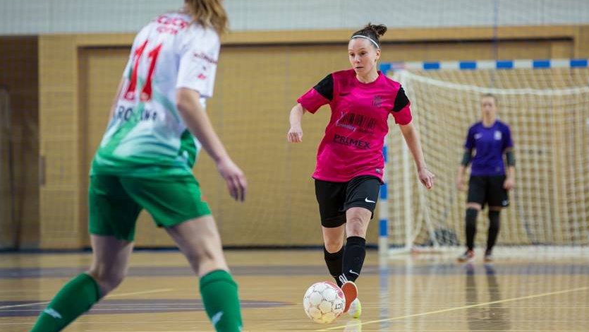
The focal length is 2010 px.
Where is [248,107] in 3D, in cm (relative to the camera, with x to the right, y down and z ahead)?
(-83, -105, 3631)

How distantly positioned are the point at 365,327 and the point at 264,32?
79.5ft

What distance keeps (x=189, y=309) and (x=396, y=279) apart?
587cm

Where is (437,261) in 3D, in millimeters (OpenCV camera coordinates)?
(1917, 1279, 26844)

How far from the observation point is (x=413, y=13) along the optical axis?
35072 mm

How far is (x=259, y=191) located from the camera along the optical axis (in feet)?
119

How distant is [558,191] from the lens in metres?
33.8

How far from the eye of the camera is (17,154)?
3877 centimetres

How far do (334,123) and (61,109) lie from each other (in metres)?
23.4

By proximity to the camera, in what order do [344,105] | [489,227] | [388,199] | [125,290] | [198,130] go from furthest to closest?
[388,199], [489,227], [125,290], [344,105], [198,130]

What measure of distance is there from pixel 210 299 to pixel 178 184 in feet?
1.60

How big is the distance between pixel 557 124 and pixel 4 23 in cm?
1038

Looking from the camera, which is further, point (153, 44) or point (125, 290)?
point (125, 290)

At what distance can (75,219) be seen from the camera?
3652cm

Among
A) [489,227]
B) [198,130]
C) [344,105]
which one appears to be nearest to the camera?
[198,130]

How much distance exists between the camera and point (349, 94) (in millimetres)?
13853

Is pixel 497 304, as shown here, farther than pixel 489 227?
No

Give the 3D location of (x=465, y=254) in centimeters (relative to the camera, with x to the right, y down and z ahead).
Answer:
(235, 122, 2758)

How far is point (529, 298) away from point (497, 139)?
1165cm

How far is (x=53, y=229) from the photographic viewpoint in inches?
1443

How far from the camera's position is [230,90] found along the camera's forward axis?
36.3 m

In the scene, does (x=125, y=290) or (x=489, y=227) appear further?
(x=489, y=227)

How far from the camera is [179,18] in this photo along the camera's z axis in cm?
811
